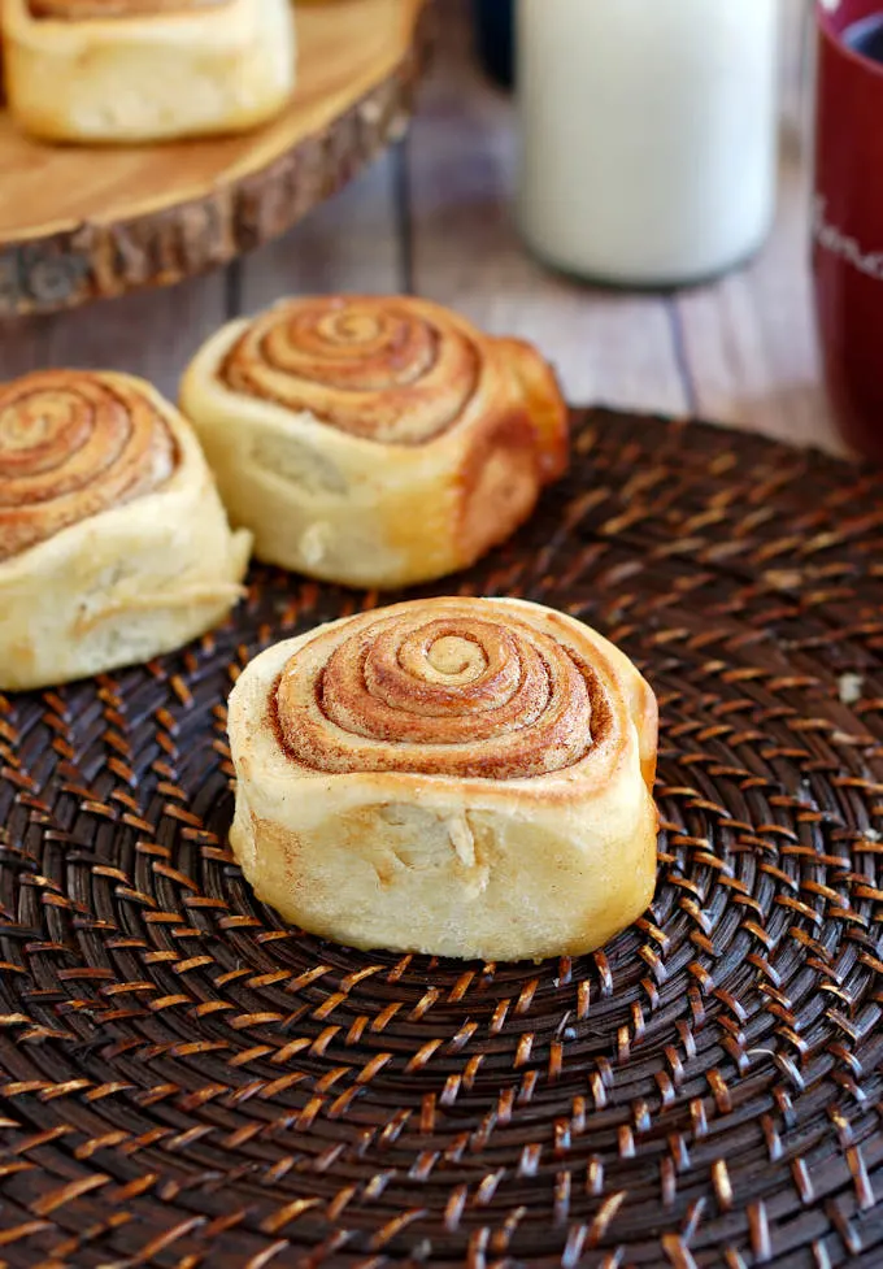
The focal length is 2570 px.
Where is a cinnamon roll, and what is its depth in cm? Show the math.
Position in the image: (447, 782)
Edge pixels: (233, 759), (653, 805)
Apparent size = sqrt((653 - 233)**2 + (805 - 759)**2) = 423 px
Real size ~ 7.2 cm
Depth = focal length * real size / apparent size = 2570 * 7.2 / 423 = 43.7 cm
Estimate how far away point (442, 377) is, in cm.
52.4
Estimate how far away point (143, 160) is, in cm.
59.0
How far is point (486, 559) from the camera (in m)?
0.537
